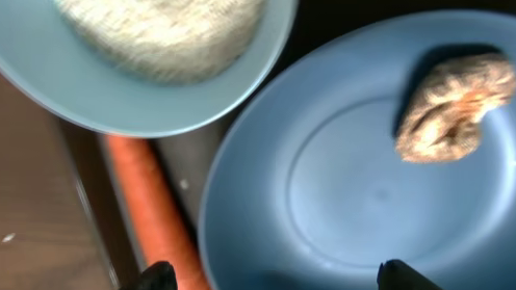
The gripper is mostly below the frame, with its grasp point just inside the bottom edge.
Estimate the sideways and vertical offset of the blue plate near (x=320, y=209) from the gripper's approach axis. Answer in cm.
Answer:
right: 3, down: 5
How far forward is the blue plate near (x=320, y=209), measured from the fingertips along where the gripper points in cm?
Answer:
10
